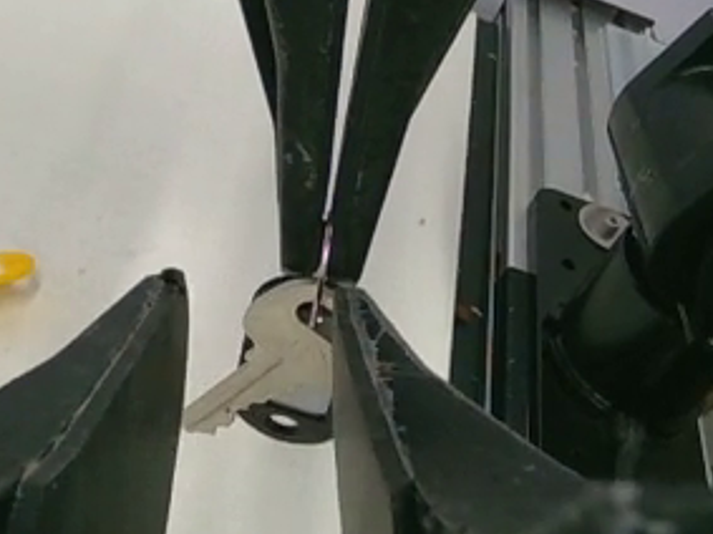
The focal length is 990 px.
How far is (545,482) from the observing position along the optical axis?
8.0 cm

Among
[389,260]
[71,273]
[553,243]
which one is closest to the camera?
[71,273]

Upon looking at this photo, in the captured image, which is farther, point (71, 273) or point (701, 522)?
point (71, 273)

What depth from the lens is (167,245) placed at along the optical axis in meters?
0.386

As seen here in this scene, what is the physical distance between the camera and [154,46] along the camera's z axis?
46.2 cm

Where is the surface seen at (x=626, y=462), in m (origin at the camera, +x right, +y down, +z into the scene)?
(0.100, 0.072, 0.383)

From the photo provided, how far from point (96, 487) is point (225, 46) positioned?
0.417 metres

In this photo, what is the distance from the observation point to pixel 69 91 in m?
0.422

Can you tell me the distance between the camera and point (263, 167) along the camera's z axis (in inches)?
17.06

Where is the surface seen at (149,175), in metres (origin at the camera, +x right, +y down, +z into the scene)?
(-0.086, -0.039, 0.407)

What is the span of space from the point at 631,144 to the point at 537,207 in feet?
0.414

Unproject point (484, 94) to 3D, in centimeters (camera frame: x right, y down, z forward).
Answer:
(6.9, -9.4, 53.5)

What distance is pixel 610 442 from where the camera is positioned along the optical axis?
1.266 feet

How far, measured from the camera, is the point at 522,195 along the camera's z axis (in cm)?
48.2

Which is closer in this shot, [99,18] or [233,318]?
[233,318]

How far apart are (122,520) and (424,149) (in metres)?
0.397

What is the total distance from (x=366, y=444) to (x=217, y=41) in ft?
1.368

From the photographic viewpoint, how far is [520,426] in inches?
15.03

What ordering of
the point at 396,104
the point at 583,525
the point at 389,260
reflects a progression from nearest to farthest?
the point at 583,525
the point at 396,104
the point at 389,260

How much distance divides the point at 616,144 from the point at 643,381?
0.091m

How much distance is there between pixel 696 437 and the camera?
0.406 meters

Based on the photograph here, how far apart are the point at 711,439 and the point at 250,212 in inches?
8.23

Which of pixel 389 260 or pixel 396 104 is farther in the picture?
pixel 389 260
